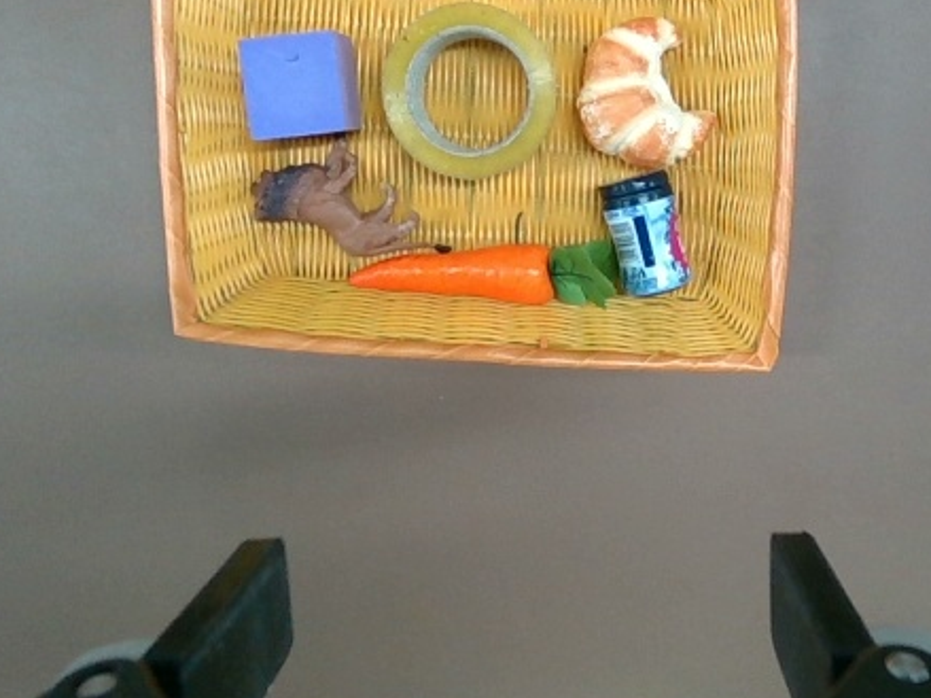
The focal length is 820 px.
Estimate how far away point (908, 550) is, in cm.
61.5
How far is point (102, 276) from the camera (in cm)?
58.1
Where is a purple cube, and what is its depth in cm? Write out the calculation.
Location: (300, 77)
Edge pixels: (244, 90), (356, 79)
Size in the image = √((356 - 244)² + (90 - 79)²) = 113 px
Physical size ≈ 6.8 cm
Depth = focal length · physical size / size in the image = 820 · 6.8 / 113 = 49.3 cm
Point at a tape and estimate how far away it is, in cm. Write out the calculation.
Location: (465, 22)
Edge pixels: (448, 5), (490, 174)
Size in the image = √((490 - 448)² + (174 - 5)²) = 174 px
Physical size ≈ 11.0 cm
Depth = focal length · physical size / size in the image = 820 · 11.0 / 174 = 51.8 cm
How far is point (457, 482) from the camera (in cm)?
60.2
